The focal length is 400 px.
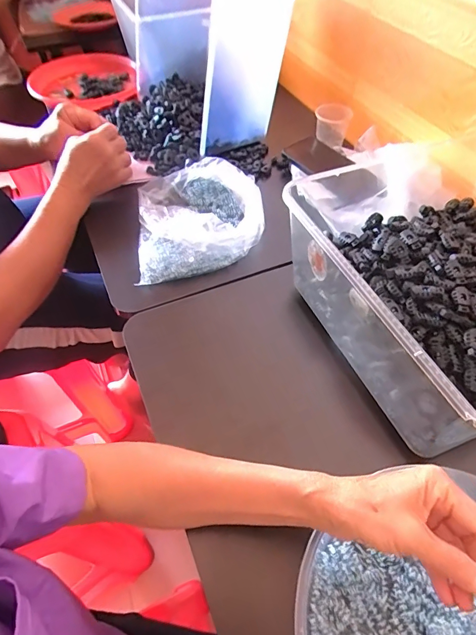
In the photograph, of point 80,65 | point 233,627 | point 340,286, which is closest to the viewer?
point 233,627

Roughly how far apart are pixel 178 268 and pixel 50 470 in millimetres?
302

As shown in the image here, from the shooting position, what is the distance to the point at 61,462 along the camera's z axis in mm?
304

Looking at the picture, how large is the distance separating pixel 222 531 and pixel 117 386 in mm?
774

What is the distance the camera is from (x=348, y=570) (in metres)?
0.323

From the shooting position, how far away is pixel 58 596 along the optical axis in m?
0.313

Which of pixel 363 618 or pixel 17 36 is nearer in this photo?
pixel 363 618

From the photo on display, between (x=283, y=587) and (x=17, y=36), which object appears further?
(x=17, y=36)

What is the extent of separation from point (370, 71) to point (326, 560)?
29.87 inches

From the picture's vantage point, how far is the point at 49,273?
1.812 feet

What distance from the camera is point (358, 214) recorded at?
58.7 centimetres

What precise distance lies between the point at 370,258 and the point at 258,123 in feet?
1.315

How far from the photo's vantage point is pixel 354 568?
32.4 cm

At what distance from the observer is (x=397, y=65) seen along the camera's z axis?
2.232 ft

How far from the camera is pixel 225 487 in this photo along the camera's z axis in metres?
0.308

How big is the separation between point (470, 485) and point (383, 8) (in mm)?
699

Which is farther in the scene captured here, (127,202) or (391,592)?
(127,202)

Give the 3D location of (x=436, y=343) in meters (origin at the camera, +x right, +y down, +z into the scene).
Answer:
(0.185, 0.024, 0.371)

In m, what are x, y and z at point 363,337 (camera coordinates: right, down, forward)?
(0.125, 0.020, 0.396)

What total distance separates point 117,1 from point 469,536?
1504 mm

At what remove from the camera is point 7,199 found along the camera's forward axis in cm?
72.7

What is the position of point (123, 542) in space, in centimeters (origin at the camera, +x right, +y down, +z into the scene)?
(-25.0, 48.9, 86.2)

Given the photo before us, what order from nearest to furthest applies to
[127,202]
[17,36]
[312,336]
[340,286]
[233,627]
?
[233,627], [340,286], [312,336], [127,202], [17,36]
